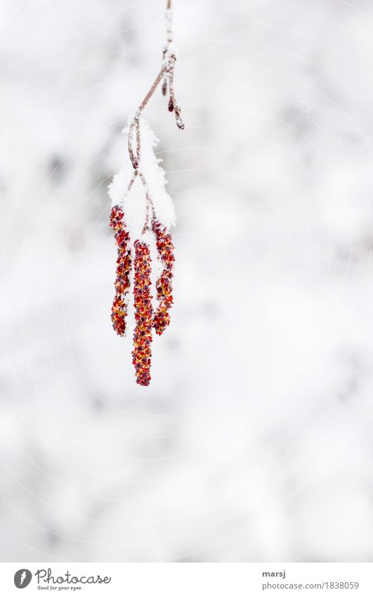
Hey, how wide's the cluster of catkins at pixel (141, 290)?
[a] 0.011m
[b] 0.042m
[c] 0.005m
[d] 0.021m
Answer: d
How much length does the cluster of catkins at pixel (141, 290) have?
[a] 0.032m
[b] 0.070m
[c] 0.015m
Answer: b
What distance separates the cluster of catkins at pixel (141, 290) from the camera?
[a] 0.442m
[b] 0.197m
[c] 0.295m
[d] 0.661m
Answer: c
